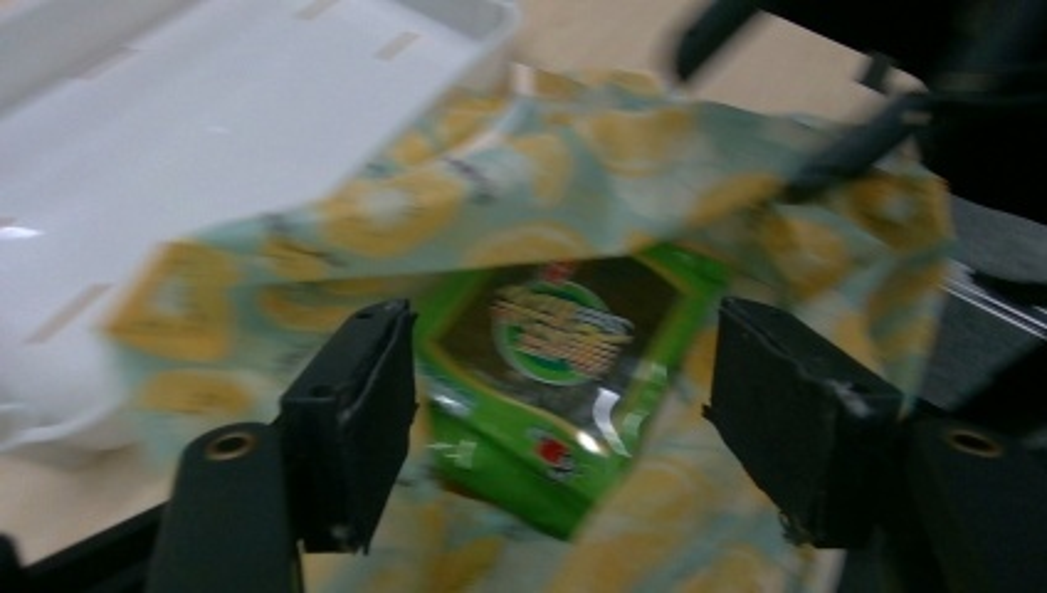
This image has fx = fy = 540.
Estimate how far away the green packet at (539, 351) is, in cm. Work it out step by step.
Real size ≈ 10.9 cm
Endpoints: (429, 292), (653, 412)
Size in the image = √((653 - 429)² + (412 - 292)²) = 254 px
Depth = focal length × real size / size in the image = 540 × 10.9 / 254 = 23.2 cm
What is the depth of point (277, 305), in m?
0.18
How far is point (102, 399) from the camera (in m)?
0.21
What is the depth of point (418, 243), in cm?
17.7
